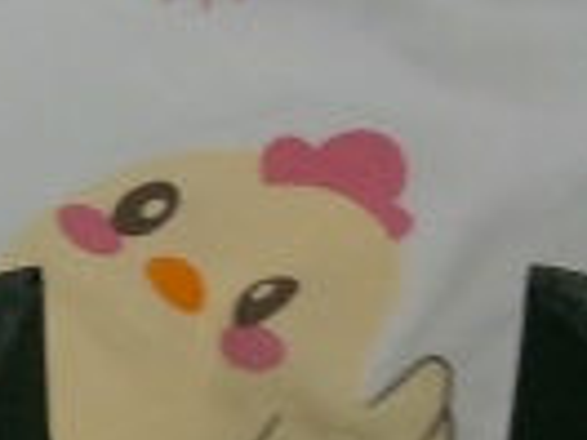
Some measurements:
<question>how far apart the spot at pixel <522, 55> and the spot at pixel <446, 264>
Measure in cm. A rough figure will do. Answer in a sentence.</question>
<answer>In the real scene, the spot at pixel <522, 55> and the spot at pixel <446, 264> are separated by 5 centimetres, point to point.</answer>
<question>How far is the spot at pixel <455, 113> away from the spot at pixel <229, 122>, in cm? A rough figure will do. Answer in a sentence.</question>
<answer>The 3D distance between the spot at pixel <455, 113> and the spot at pixel <229, 122> comes to 4 centimetres.</answer>
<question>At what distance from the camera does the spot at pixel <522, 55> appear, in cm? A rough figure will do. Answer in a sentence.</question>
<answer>The distance between the lens and the spot at pixel <522, 55> is 19 centimetres.</answer>
